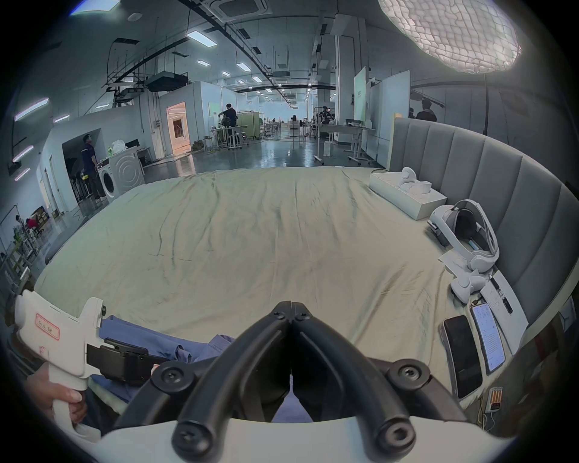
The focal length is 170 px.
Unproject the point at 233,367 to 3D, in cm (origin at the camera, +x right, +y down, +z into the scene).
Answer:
(-2.0, 4.9, 4.7)

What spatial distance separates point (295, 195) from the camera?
624mm

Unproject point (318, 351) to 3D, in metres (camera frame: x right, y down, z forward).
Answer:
(0.012, 0.051, 0.061)

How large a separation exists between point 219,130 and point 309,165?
13.950ft

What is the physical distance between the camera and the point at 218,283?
307mm

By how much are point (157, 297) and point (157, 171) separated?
538.3 cm

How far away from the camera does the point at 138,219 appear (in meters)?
0.526

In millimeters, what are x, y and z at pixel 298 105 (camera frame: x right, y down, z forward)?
(373, -4909, 5489)

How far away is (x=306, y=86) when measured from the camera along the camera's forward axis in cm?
507.9

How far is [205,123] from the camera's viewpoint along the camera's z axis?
5.362 m

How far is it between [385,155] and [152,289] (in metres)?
3.478

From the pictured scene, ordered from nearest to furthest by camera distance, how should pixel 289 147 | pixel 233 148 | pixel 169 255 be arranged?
pixel 169 255, pixel 289 147, pixel 233 148

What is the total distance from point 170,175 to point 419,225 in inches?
174.43

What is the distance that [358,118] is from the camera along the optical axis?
3171 mm

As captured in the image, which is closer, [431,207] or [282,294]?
[282,294]

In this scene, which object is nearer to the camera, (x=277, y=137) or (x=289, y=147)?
(x=289, y=147)

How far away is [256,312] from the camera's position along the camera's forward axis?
0.262m

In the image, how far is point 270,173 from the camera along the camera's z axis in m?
0.869

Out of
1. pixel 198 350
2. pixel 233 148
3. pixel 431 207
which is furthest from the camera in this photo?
pixel 233 148

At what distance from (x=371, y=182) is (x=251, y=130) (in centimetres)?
641.6

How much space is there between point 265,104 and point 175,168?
14.112 ft

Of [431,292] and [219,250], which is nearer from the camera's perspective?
[431,292]

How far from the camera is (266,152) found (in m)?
4.131
